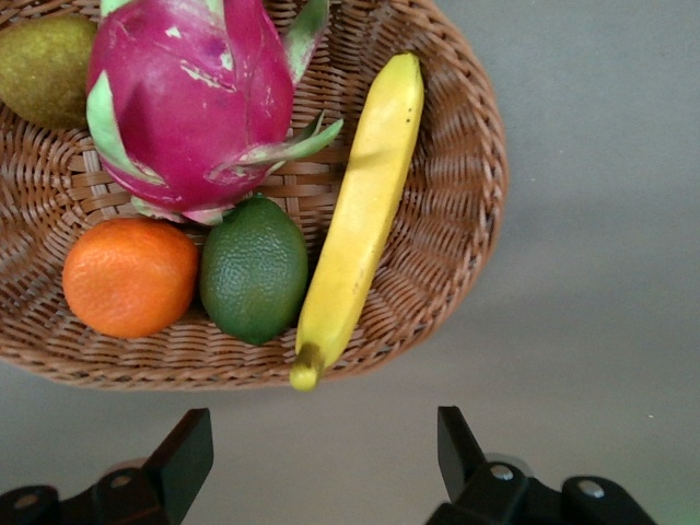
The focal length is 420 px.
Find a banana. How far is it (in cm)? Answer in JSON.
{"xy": [389, 119], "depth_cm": 23.6}
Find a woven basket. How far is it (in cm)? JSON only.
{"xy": [57, 191], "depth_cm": 26.9}
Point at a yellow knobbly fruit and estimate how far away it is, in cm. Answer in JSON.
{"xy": [45, 51], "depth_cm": 20.6}
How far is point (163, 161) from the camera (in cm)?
18.6
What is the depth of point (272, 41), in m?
0.197
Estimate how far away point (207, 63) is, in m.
0.170
